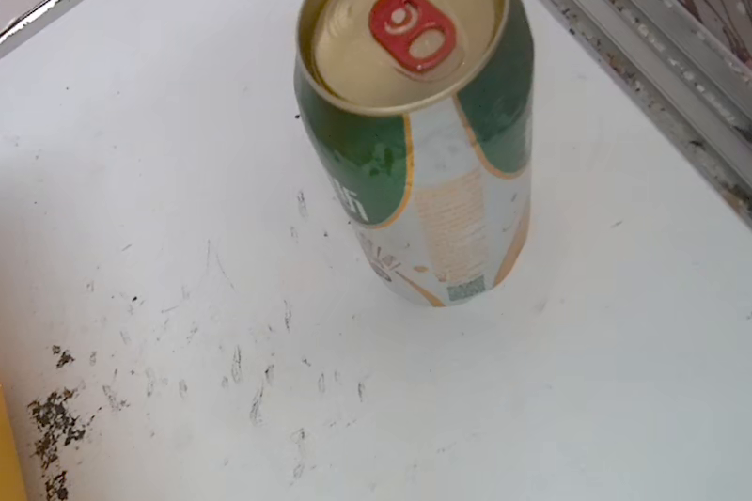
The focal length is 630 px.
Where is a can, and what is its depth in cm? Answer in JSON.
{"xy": [420, 102], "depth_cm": 14.9}
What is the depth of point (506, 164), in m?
0.175
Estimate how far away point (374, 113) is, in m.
0.152
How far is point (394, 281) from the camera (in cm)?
23.7
